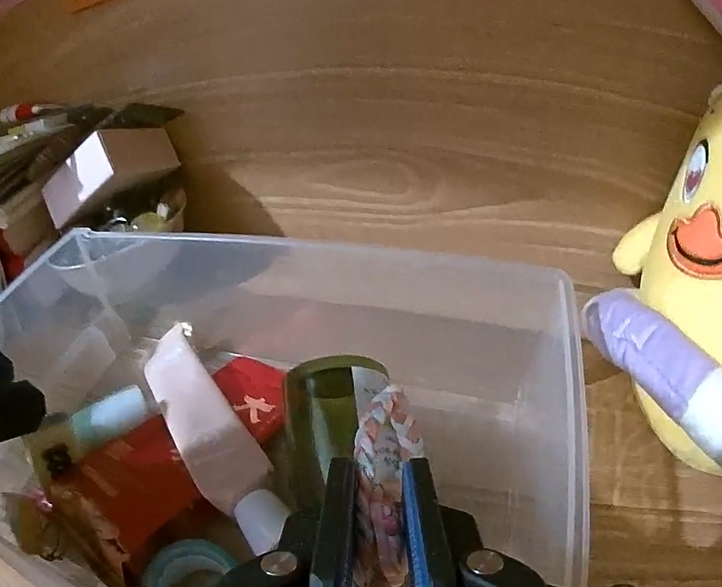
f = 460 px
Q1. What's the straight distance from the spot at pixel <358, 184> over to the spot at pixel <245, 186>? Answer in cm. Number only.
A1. 8.2

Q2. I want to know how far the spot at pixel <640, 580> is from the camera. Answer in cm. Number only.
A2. 13.1

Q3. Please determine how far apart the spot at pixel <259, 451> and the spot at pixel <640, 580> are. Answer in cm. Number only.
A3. 16.6

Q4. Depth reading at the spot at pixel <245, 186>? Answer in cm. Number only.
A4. 31.3

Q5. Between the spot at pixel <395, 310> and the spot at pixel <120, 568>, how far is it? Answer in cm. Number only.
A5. 15.3

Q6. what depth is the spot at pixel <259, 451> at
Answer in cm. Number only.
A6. 17.9

